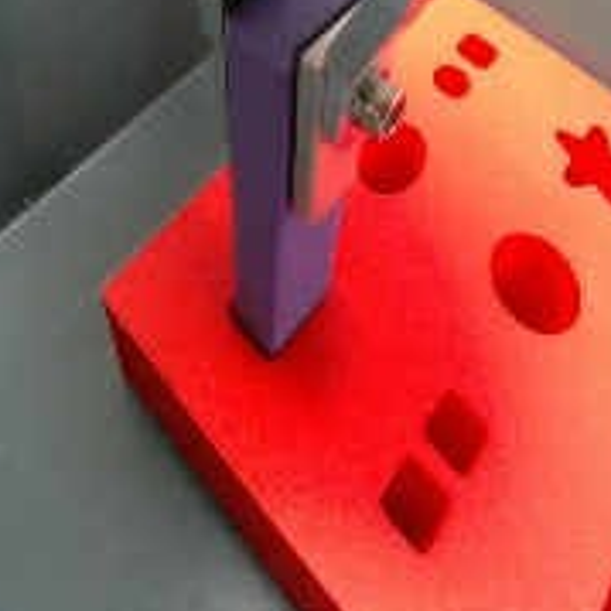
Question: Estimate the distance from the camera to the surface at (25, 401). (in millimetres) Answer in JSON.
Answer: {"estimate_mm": 217}

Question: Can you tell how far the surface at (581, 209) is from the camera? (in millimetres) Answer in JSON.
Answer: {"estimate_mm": 233}

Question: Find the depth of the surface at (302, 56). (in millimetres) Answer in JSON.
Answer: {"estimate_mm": 115}

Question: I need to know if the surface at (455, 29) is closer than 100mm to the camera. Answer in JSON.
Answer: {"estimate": false}

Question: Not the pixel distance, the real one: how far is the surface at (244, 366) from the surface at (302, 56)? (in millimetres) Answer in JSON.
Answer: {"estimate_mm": 90}

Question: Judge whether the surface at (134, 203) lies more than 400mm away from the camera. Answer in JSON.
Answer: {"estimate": false}

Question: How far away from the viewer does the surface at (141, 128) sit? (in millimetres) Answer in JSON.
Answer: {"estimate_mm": 285}

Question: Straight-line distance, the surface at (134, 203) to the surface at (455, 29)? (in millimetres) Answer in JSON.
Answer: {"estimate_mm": 178}

